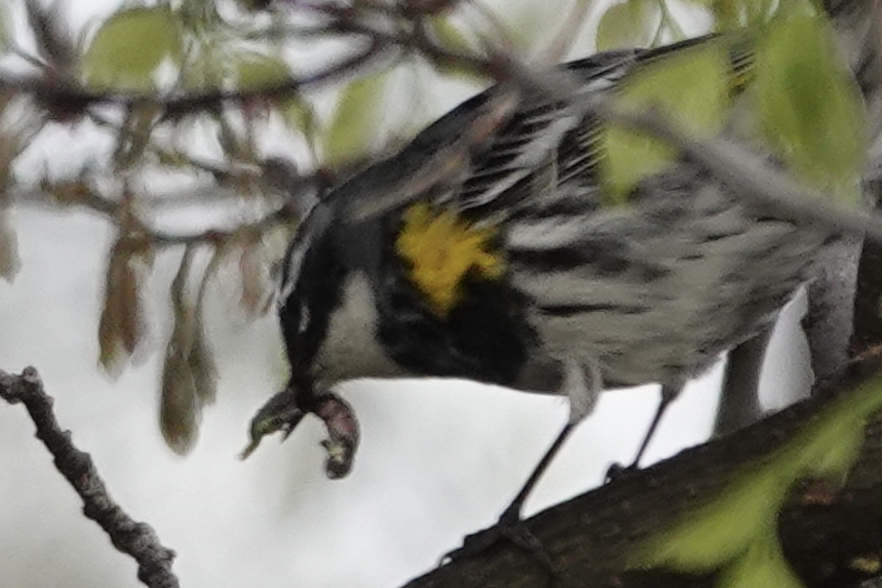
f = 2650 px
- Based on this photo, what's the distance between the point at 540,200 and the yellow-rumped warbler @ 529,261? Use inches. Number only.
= 0.4
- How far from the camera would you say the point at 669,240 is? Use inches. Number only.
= 17.3
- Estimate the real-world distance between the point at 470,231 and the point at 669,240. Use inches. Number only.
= 1.3
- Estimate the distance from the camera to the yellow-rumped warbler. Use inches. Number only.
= 17.5
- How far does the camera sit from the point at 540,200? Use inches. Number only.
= 17.5
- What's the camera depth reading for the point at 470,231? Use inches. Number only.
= 17.4
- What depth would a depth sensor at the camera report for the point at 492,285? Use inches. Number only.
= 17.5
